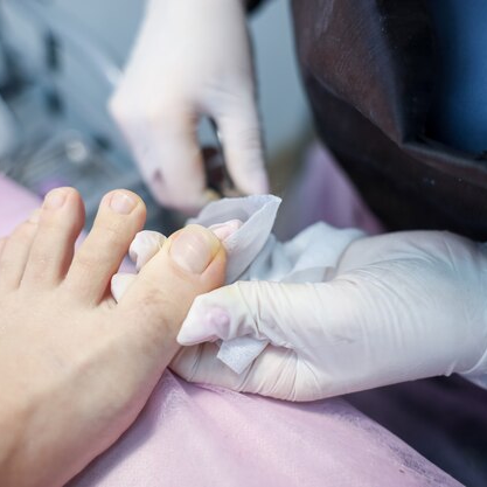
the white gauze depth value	33.4 centimetres
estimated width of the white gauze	7.5 centimetres
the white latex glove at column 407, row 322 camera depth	29.6 centimetres
